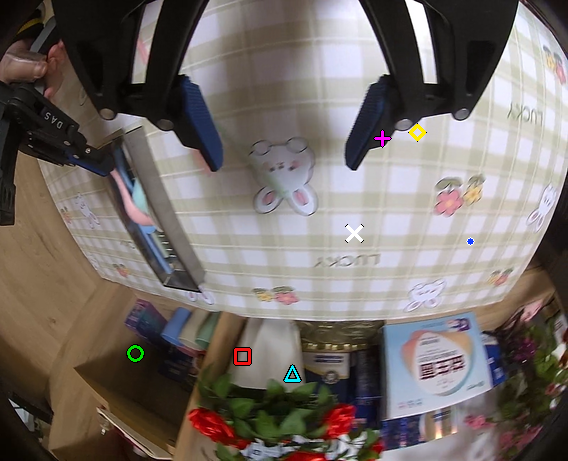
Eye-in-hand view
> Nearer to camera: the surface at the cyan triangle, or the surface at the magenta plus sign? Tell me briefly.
Closer: the surface at the magenta plus sign
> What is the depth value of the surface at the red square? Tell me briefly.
Around 36.9 cm.
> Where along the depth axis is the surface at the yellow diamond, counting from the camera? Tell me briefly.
Around 17.8 cm.
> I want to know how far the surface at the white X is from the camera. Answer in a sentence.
I'd estimate 26.8 cm.
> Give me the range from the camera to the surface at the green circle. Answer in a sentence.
The depth is 53.5 cm.
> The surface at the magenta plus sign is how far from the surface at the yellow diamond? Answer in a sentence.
The distance is about 15.1 cm.
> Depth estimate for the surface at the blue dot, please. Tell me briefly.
Estimated at 24.0 cm.
